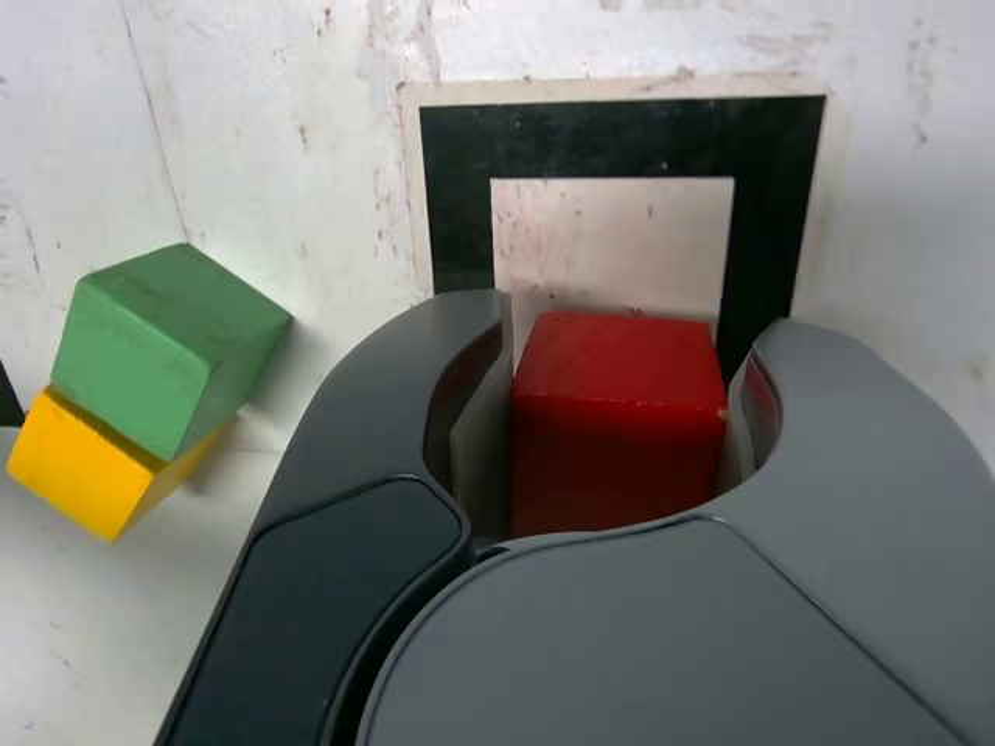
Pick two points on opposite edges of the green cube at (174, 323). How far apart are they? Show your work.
True span: about 5.4 cm
Edge pixels: (109, 423), (215, 262)
Span in the image = sqrt((215 - 109)^2 + (423 - 262)^2) = 193 px
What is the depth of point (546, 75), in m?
0.145
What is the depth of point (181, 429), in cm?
16.4
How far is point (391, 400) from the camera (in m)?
0.090
